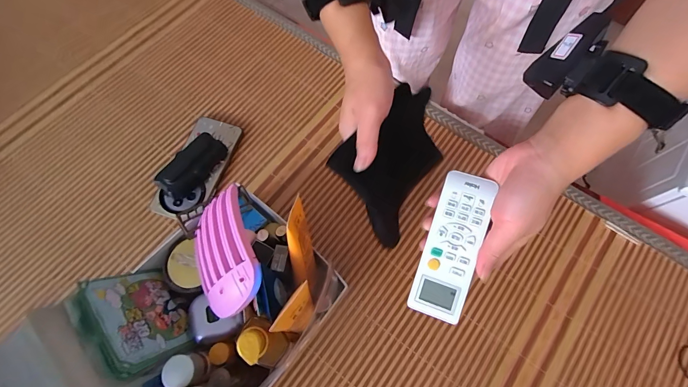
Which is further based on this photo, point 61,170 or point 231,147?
point 61,170

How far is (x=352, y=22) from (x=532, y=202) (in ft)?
0.709

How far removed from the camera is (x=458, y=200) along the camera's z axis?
0.987 feet

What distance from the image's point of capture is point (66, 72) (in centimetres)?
61.1

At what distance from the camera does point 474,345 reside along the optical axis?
43.0 centimetres

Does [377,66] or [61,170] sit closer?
[377,66]

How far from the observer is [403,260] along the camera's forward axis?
0.473m

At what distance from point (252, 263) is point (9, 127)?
22.35 inches

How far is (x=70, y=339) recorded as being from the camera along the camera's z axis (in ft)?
1.082

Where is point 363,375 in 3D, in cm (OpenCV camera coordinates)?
(2.5, 23.1, 42.4)

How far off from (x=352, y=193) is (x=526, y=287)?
273 millimetres

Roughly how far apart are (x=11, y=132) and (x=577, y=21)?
88.5 cm

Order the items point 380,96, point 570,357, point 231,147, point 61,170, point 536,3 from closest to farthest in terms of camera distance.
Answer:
point 380,96 → point 536,3 → point 570,357 → point 231,147 → point 61,170

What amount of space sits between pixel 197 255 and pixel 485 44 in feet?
1.579

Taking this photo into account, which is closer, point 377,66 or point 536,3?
point 377,66

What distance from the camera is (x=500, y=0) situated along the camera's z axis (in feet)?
1.385

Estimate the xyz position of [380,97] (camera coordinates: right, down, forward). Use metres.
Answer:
(0.033, -0.086, 0.296)

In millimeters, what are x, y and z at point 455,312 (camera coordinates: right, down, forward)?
(100, 106, 296)

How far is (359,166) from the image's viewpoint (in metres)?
0.317

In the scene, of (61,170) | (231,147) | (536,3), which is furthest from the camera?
(61,170)

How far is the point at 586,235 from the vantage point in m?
0.473

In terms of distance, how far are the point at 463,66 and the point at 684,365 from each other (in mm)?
500

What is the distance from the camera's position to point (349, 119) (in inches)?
12.39
